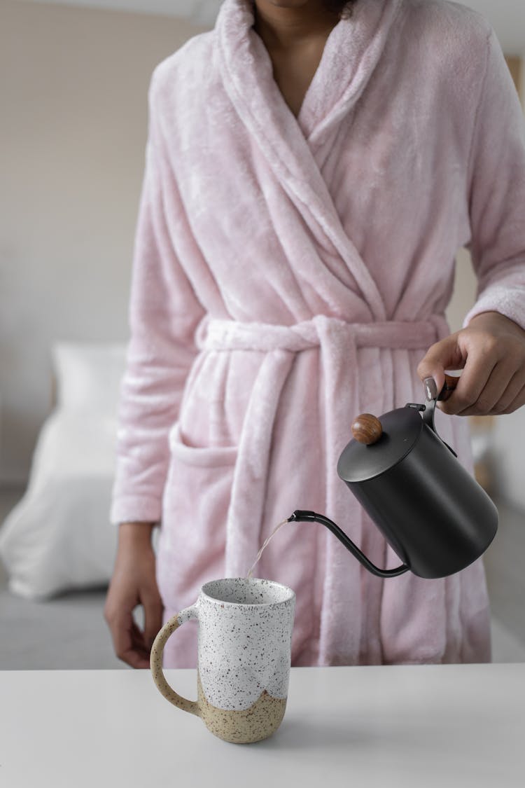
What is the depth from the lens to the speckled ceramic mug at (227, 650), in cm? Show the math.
Edges: (226, 578), (227, 742)
Physical size across the line of sight ≈ 12.1 cm
Apparent size = √((227 - 226)² + (742 - 578)²) = 164 px
Focal length ≈ 750 px
Depth = focal length × physical size / apparent size = 750 × 12.1 / 164 = 55.3 cm
